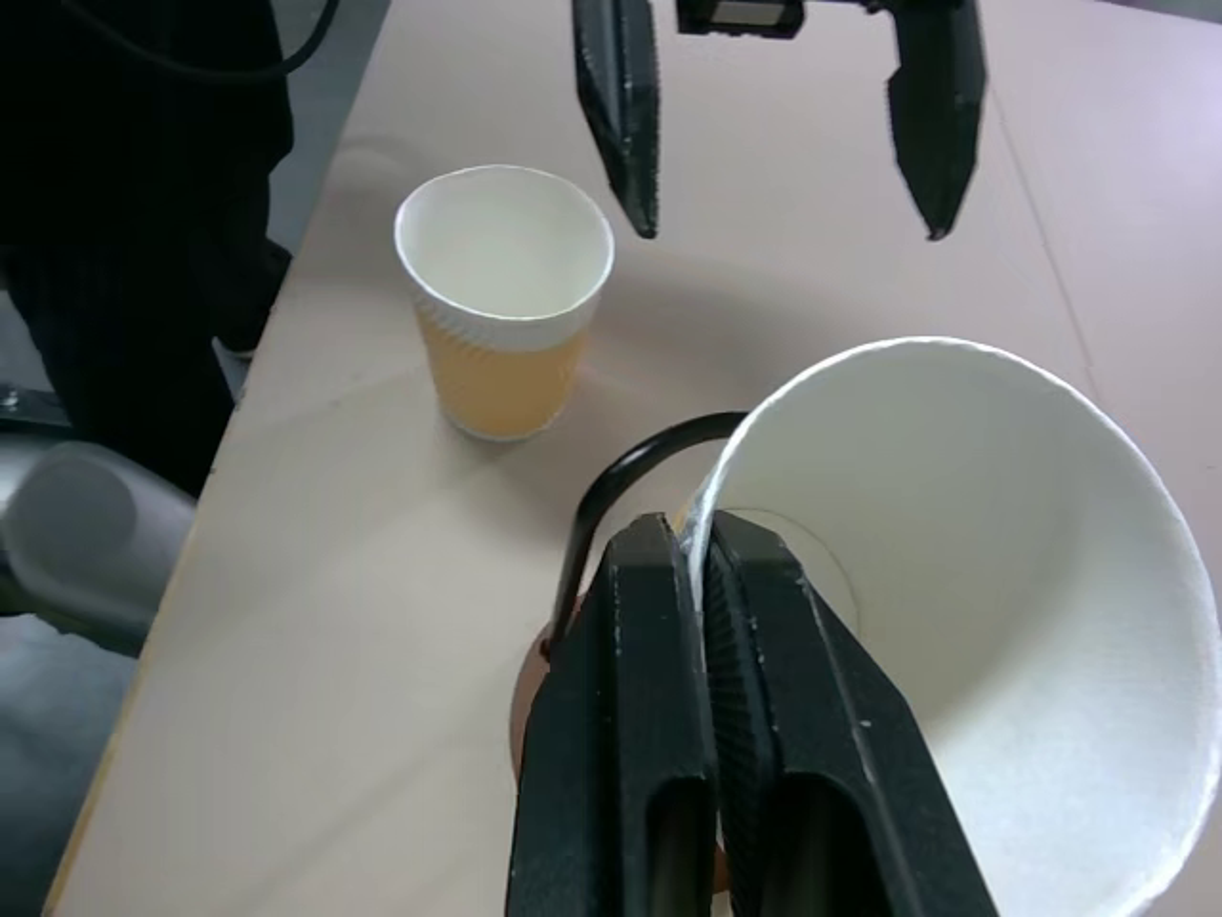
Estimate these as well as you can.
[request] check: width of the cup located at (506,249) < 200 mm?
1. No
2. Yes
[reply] 2.
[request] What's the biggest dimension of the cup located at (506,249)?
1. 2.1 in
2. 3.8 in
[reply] 2.
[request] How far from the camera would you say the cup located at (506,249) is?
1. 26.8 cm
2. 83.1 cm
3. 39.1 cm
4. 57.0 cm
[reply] 1.
